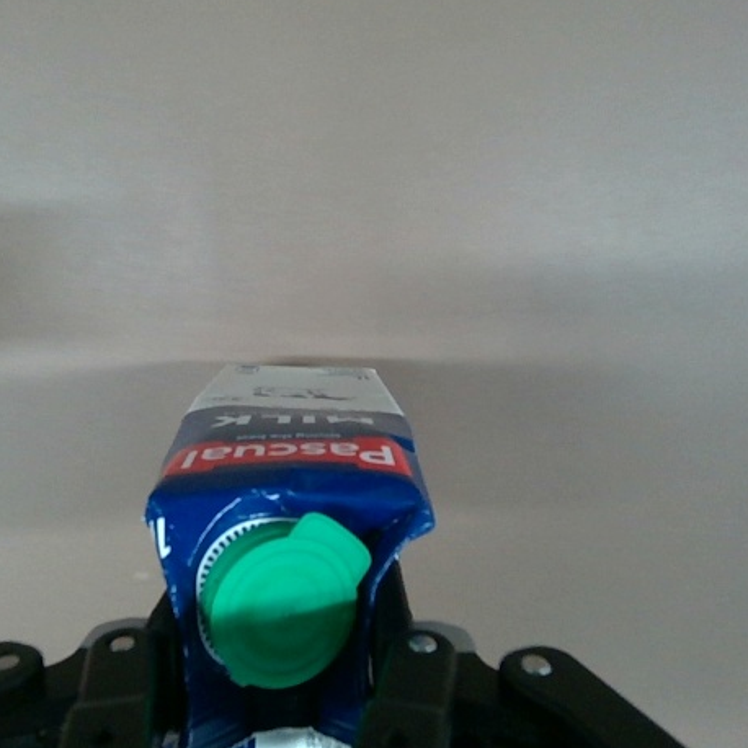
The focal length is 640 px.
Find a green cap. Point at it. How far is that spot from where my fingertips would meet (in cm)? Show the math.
Where the fingertips would meet: at (288, 617), depth ≈ 16.4 cm
Green cap: at (278, 598), depth ≈ 12.0 cm
Forward = object depth − fingertip depth = 12.0 − 16.4 = -4.4 cm
Right of the fingertips ≈ 0.1 cm
Down from the fingertips ≈ -2.0 cm
Total distance = √(forward² + right² + down²) = √((-4.4)² + 0.1² + (-2.0)²) = 4.8 cm
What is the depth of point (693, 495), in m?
0.386
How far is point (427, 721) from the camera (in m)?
0.088
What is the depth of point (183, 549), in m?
0.124
